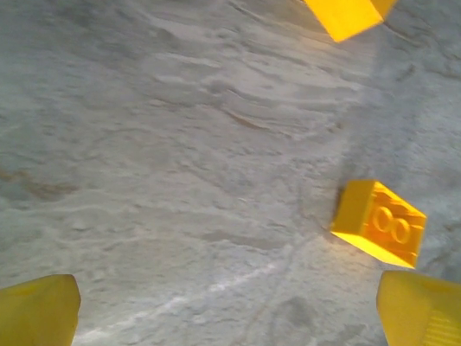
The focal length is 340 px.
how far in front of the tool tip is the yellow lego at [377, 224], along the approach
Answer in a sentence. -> Along the gripper's pointing direction, the yellow lego at [377, 224] lies ahead of the fingertips by 7.7 cm.
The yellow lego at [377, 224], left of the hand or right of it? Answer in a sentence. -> From the hand's current position, the yellow lego at [377, 224] is to the right.
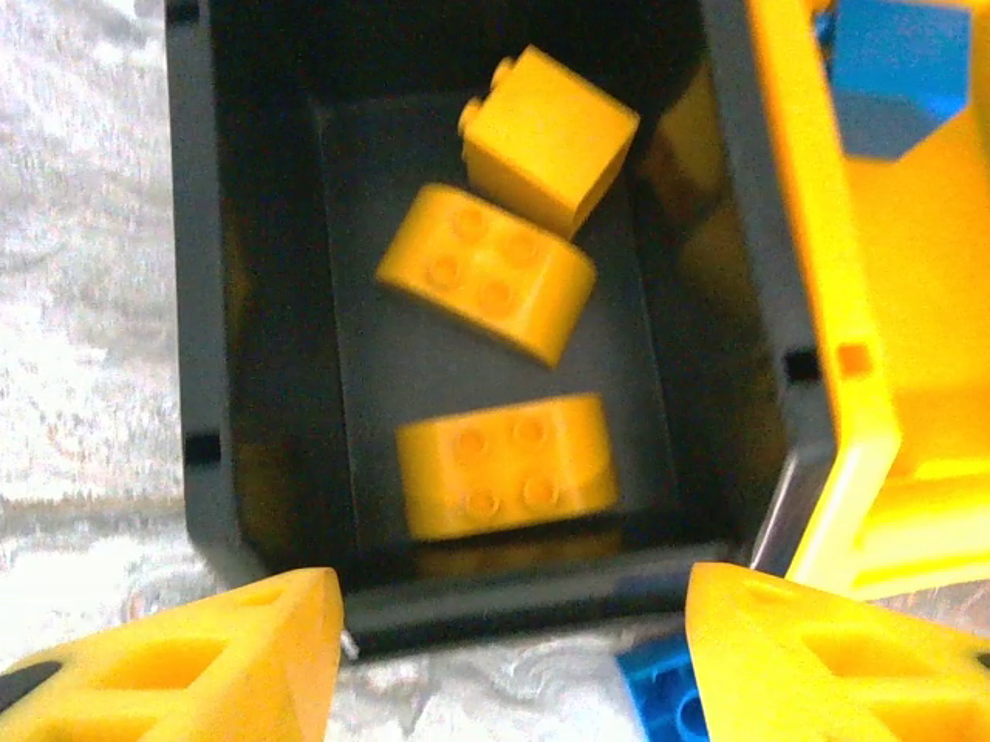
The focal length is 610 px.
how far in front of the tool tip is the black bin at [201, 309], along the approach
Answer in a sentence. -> Along the gripper's pointing direction, the black bin at [201, 309] lies ahead of the fingertips by 3.9 cm.
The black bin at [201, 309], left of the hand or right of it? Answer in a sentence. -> From the hand's current position, the black bin at [201, 309] is to the left.
